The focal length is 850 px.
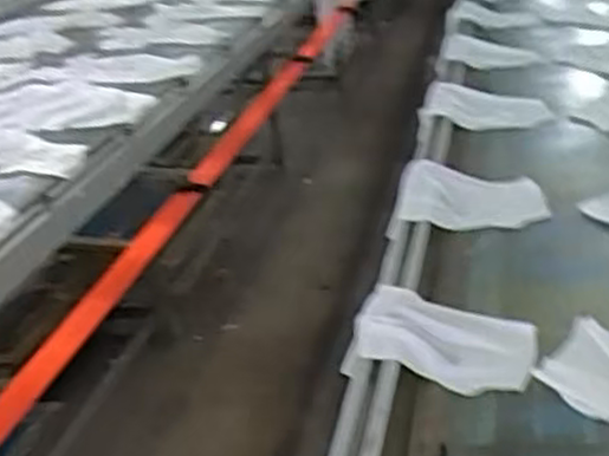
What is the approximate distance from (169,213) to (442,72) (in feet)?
2.82

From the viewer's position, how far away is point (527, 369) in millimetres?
1011

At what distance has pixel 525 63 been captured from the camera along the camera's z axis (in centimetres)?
265.7

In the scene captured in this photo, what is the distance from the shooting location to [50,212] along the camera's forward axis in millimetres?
1717

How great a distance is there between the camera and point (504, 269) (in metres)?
1.42

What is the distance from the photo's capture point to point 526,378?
1.00 meters

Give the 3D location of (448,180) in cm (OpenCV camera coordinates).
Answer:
(27.2, -9.0, 160.0)

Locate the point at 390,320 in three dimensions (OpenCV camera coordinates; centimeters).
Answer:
(11.4, 12.1, 111.0)

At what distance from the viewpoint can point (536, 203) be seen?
1.47 metres

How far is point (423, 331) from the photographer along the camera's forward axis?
3.597 feet

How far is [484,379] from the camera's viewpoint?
3.346 feet

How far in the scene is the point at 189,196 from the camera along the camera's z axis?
249.5 centimetres

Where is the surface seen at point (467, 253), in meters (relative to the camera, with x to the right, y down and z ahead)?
(0.272, 0.041, 1.407)
